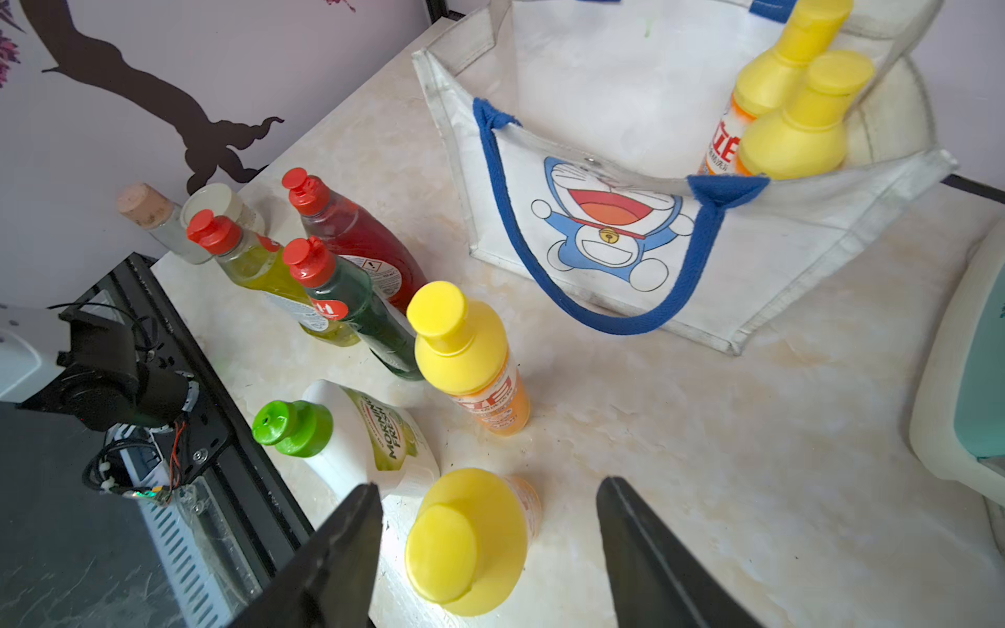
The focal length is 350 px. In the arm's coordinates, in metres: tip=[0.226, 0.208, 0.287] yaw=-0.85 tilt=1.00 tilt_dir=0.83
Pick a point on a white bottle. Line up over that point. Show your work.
White bottle: at (376, 434)
Where the gripper would land: (520, 510)
Error right in the image: about -0.116 m
Error up in the image: about 0.048 m
Image right, in the arm's axes = (cos(yaw), sin(yaw)) = (cos(-0.85), sin(-0.85)) = (0.660, -0.751)
Image up, in the arm's axes = (-sin(yaw), cos(yaw)) = (0.751, 0.660)
Move = error right * image right + error up * image up = -0.116 * (0.660, -0.751) + 0.048 * (0.751, 0.660) = (-0.041, 0.119) m
New position = tip + move = (0.226, 0.208) + (-0.041, 0.119) = (0.185, 0.327) m
Distance to move = sqrt((-0.041)^2 + 0.119^2) = 0.126 m
Lined up already (within 0.02 m)? 0.126 >= 0.02, so no
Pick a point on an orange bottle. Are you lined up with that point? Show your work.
Orange bottle: at (490, 509)
Where the gripper would land: (520, 510)
Error right in the image: about -0.011 m
Error up in the image: about 0.001 m
Image right, in the arm's axes = (cos(yaw), sin(yaw)) = (cos(-0.85), sin(-0.85)) = (0.660, -0.751)
Image up, in the arm's axes = (-sin(yaw), cos(yaw)) = (0.751, 0.660)
Move = error right * image right + error up * image up = -0.011 * (0.660, -0.751) + 0.001 * (0.751, 0.660) = (-0.007, 0.009) m
New position = tip + move = (0.226, 0.208) + (-0.007, 0.009) = (0.219, 0.217) m
Distance to move = sqrt((-0.007)^2 + 0.009^2) = 0.011 m
Lined up (within 0.02 m)? 0.011 < 0.02, so yes
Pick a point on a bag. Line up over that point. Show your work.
Bag: at (750, 282)
Where the gripper would land: (520, 510)
Error right in the image: about 0.184 m
Error up in the image: about 0.155 m
Image right, in the arm's axes = (cos(yaw), sin(yaw)) = (cos(-0.85), sin(-0.85)) = (0.660, -0.751)
Image up, in the arm's axes = (-sin(yaw), cos(yaw)) = (0.751, 0.660)
Move = error right * image right + error up * image up = 0.184 * (0.660, -0.751) + 0.155 * (0.751, 0.660) = (0.238, -0.036) m
New position = tip + move = (0.226, 0.208) + (0.238, -0.036) = (0.464, 0.172) m
Distance to move = sqrt(0.238^2 + (-0.036)^2) = 0.241 m
Lined up already (within 0.02 m)? 0.241 >= 0.02, so no
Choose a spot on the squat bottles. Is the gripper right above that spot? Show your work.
Squat bottles: at (347, 305)
Where the gripper would land: (520, 510)
Error right in the image: about -0.134 m
Error up in the image: about 0.131 m
Image right, in the arm's axes = (cos(yaw), sin(yaw)) = (cos(-0.85), sin(-0.85)) = (0.660, -0.751)
Image up, in the arm's axes = (-sin(yaw), cos(yaw)) = (0.751, 0.660)
Move = error right * image right + error up * image up = -0.134 * (0.660, -0.751) + 0.131 * (0.751, 0.660) = (0.010, 0.187) m
New position = tip + move = (0.226, 0.208) + (0.010, 0.187) = (0.236, 0.395) m
Distance to move = sqrt(0.010^2 + 0.187^2) = 0.187 m
Lined up (within 0.02 m)? 0.187 >= 0.02, so no
